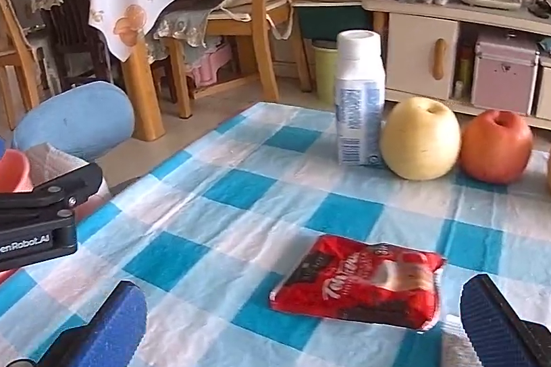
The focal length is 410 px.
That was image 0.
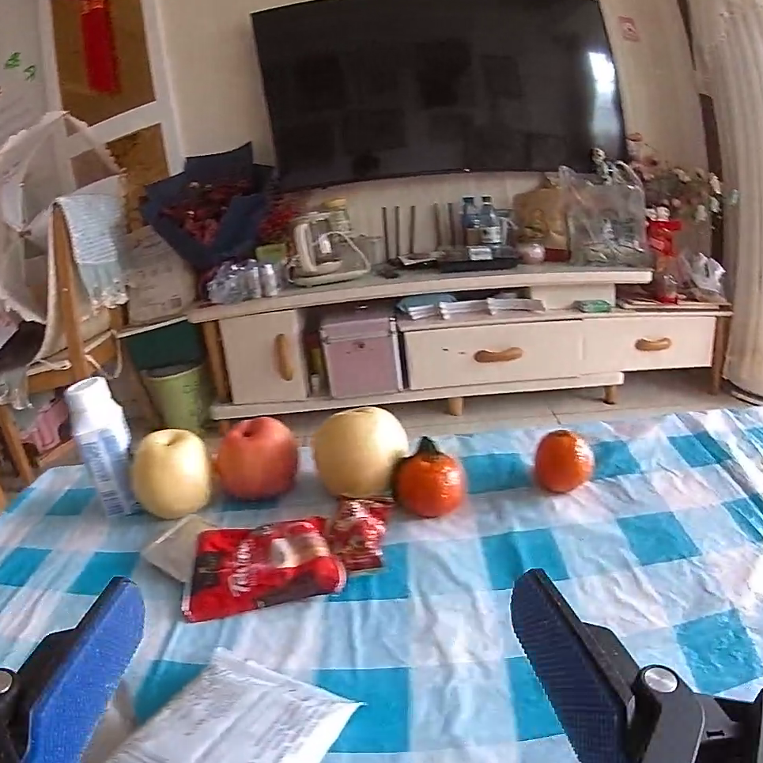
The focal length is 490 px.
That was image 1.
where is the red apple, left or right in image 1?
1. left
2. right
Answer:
1. left
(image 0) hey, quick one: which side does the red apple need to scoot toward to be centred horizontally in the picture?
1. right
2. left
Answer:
2. left
